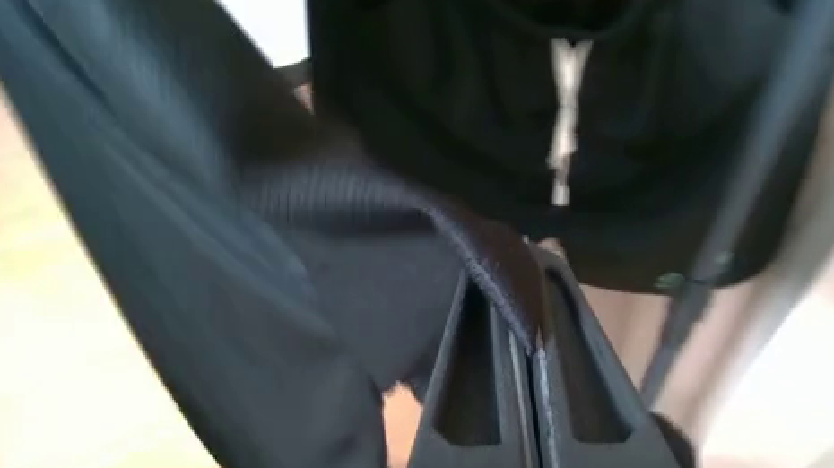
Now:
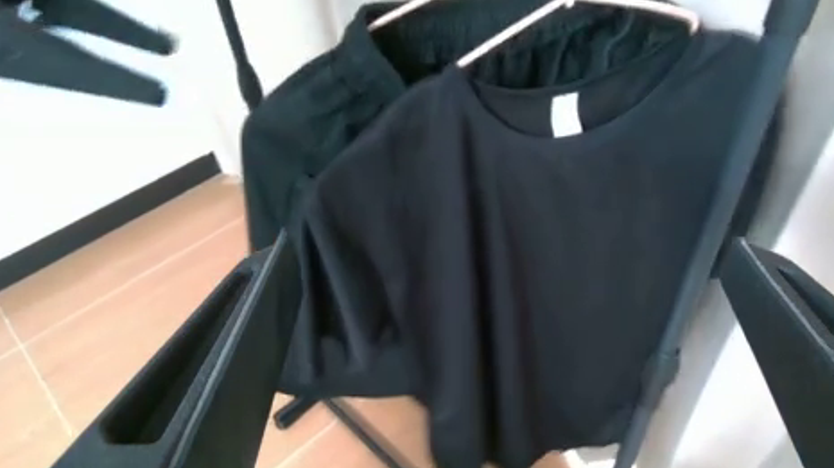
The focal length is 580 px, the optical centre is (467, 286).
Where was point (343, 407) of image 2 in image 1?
hidden
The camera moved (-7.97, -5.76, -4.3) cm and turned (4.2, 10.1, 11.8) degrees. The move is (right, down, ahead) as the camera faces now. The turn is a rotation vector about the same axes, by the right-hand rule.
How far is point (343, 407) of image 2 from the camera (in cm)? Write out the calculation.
In image 1: hidden, so can't triangulate
Depth ~ 140.5 cm
